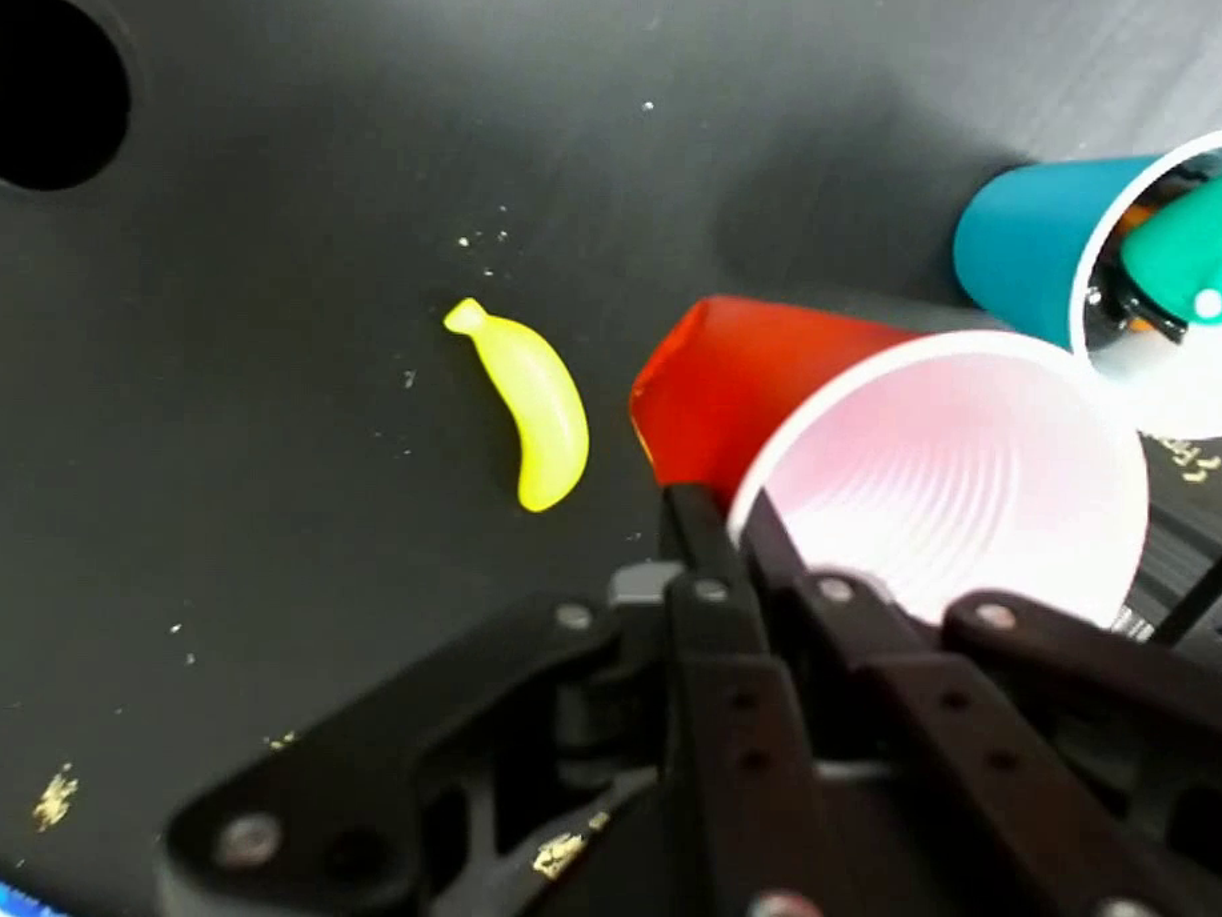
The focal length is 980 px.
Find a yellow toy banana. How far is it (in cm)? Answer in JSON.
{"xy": [539, 403], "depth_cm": 40.4}
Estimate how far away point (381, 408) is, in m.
0.42
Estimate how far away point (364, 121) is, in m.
0.38
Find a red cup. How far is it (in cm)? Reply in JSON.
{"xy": [757, 379], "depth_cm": 17.7}
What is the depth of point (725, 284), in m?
0.42
